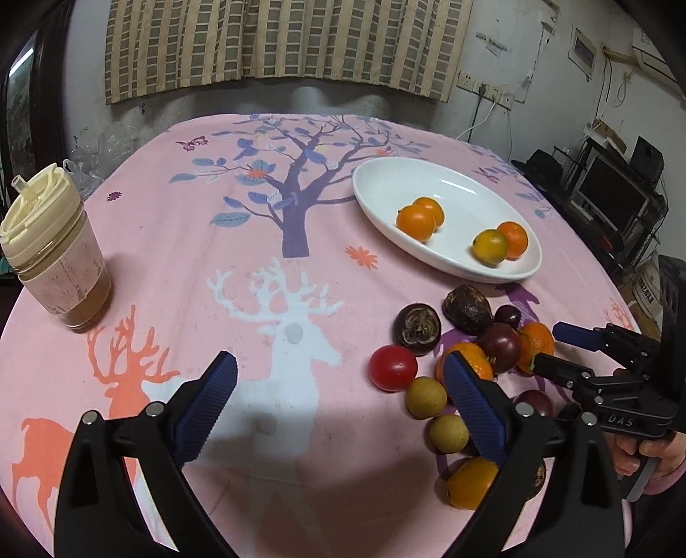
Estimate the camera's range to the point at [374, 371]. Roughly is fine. I'd say 15 cm.
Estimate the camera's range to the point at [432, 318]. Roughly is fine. I'd say 18 cm.
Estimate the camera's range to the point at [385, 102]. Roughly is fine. I'd say 90 cm.
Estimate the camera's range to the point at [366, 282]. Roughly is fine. I'd say 22 cm.
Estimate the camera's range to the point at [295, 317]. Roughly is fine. I'd say 19 cm.
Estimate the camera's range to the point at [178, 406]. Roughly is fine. I'd say 7 cm.
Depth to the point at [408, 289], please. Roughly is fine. About 22 cm.
